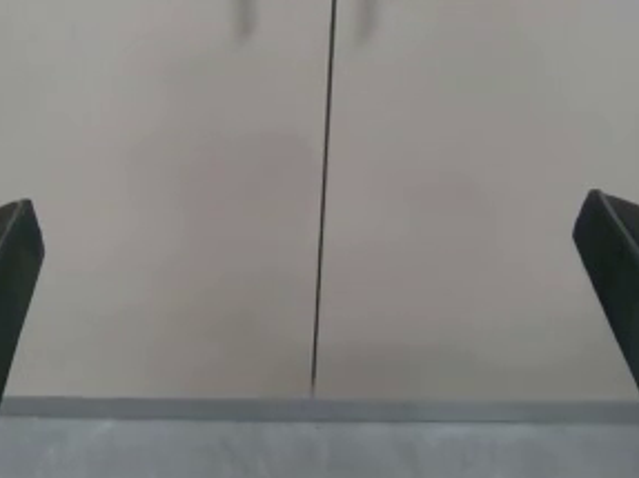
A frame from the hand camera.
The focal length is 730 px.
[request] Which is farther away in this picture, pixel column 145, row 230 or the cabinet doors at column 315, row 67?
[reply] Pixel column 145, row 230 is deeper.
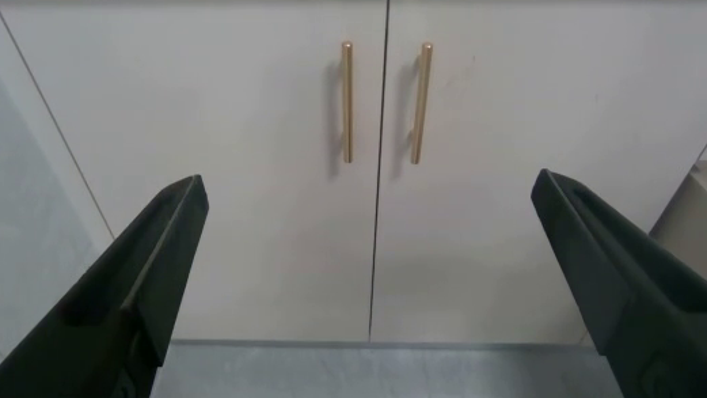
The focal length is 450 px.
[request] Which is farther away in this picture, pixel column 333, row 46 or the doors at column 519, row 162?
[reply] The doors at column 519, row 162 is deeper.
